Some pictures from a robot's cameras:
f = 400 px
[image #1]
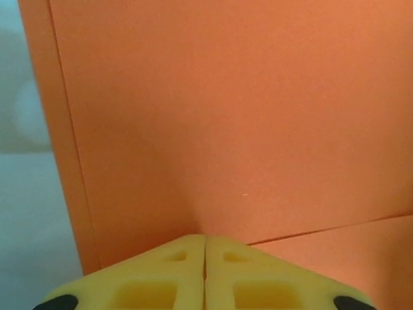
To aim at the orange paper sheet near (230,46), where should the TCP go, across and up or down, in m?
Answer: Right by 0.005m, then up by 0.045m
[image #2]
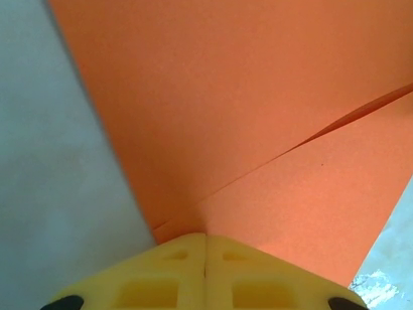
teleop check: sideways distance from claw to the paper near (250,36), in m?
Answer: Right by 0.009m
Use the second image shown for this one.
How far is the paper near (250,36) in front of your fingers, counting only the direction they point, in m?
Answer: Roughly 0.010m
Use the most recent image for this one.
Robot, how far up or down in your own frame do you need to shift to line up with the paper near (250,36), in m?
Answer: Up by 0.050m
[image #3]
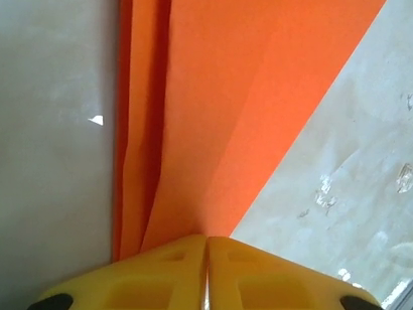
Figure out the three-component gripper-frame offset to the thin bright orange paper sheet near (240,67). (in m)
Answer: Right by 0.007m, then up by 0.043m, then forward by 0.011m
